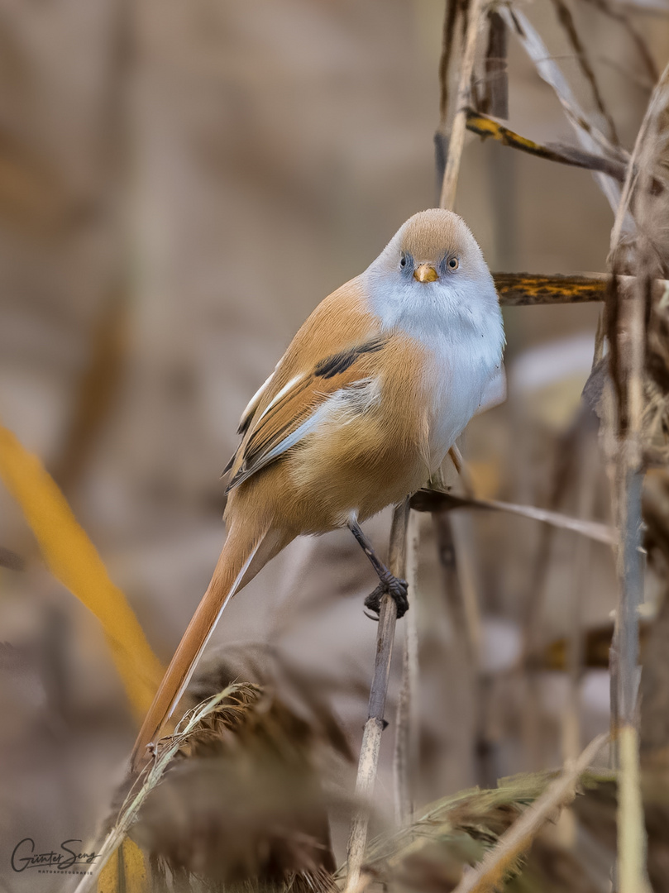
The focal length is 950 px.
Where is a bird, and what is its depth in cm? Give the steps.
Position in the image: (356, 417)
Opposite edges: (133, 757), (472, 239)
Size in the image = √((472 − 133)² + (757 − 239)²) = 619 px
Real size ≈ 14.2 cm
Depth = focal length × real size / size in the image = 950 × 14.2 / 619 = 21.8 cm
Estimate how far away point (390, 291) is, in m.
0.215
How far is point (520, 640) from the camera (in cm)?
24.8
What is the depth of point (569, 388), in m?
0.251
